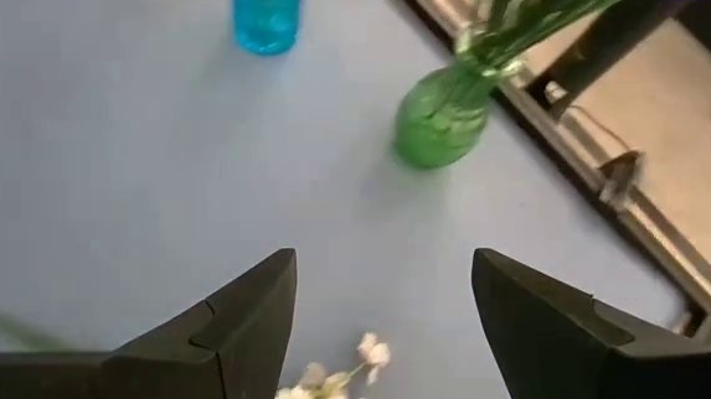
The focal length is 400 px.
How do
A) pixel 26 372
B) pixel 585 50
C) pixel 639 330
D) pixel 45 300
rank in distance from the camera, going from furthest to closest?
pixel 585 50
pixel 45 300
pixel 639 330
pixel 26 372

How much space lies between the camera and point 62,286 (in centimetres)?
28.7

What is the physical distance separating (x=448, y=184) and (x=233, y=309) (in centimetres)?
33.8

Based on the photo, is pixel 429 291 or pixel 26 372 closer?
pixel 26 372

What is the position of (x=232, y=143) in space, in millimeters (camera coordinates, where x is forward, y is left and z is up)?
(357, 108, 50)

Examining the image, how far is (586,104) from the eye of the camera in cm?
168.6

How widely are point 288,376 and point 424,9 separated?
0.400 m

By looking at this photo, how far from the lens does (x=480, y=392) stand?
32.2 cm

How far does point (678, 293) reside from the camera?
393mm

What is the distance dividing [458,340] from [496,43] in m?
0.230

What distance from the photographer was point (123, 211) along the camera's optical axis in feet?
1.035

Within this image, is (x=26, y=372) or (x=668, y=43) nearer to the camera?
(x=26, y=372)

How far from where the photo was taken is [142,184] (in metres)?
0.326

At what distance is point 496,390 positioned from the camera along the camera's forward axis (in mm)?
325

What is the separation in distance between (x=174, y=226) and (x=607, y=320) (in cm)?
31.4

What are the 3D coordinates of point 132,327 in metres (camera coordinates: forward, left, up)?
(0.287, 0.160, -0.092)

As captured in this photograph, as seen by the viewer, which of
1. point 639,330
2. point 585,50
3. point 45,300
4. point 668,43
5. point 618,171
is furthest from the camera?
point 668,43

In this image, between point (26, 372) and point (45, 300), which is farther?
point (45, 300)

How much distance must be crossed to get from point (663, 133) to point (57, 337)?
84.14 inches

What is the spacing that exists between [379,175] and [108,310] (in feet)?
0.790

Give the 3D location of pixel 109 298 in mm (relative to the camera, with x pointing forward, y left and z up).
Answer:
(291, 179, -72)

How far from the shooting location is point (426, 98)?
1.082 ft

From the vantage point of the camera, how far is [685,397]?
1.90 inches
